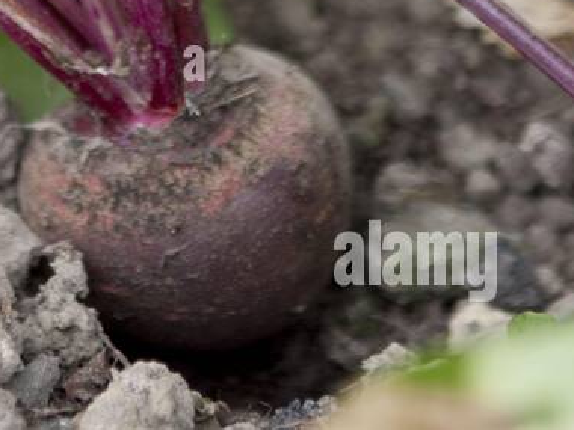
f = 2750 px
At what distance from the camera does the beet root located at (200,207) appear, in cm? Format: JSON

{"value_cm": 63.8}

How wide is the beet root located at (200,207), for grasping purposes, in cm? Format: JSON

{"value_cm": 7.4}

